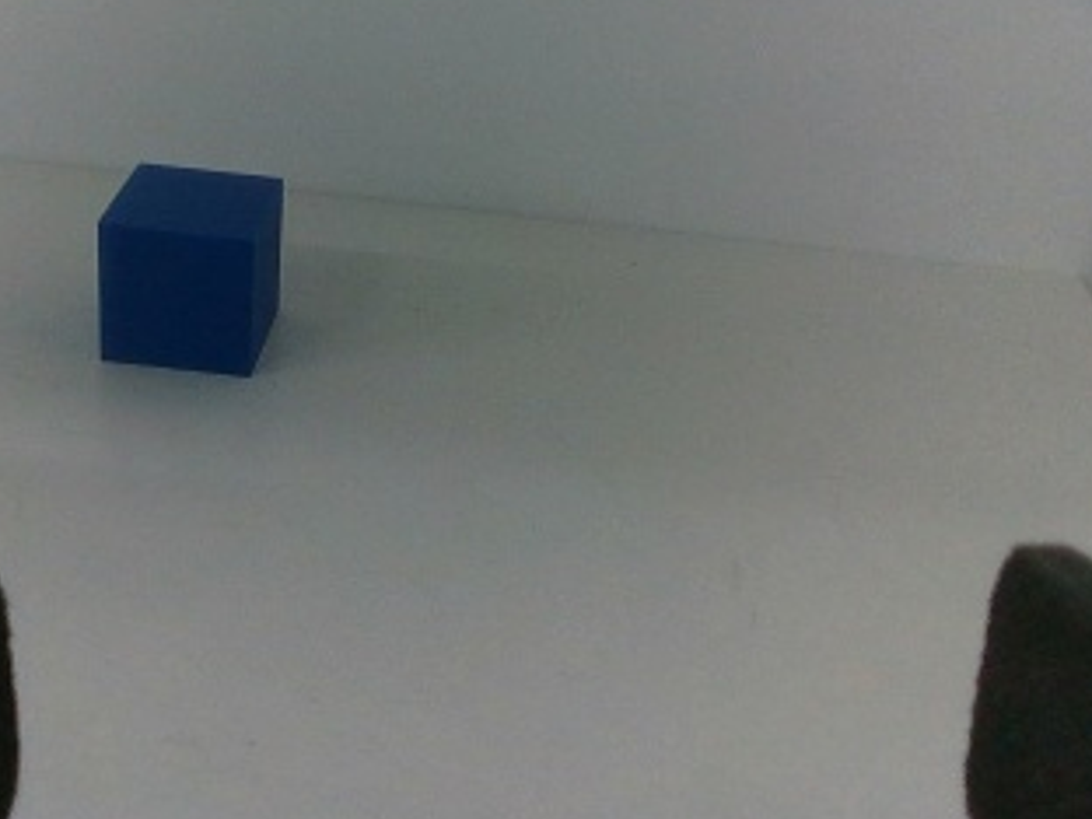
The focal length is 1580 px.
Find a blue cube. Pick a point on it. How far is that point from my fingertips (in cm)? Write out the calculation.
Where the fingertips would meet: at (488, 679), depth ≈ 11.9 cm
Blue cube: at (190, 222), depth ≈ 50.2 cm
Forward = object depth − fingertip depth = 50.2 − 11.9 = 38.3 cm
Right of the fingertips ≈ -7.1 cm
Down from the fingertips ≈ -4.2 cm
Total distance = √(forward² + right² + down²) = √(38.3² + (-7.1)² + (-4.2)²) = 39.2 cm
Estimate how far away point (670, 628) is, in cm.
41.5
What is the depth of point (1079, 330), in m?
0.597
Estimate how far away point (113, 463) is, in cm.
46.8
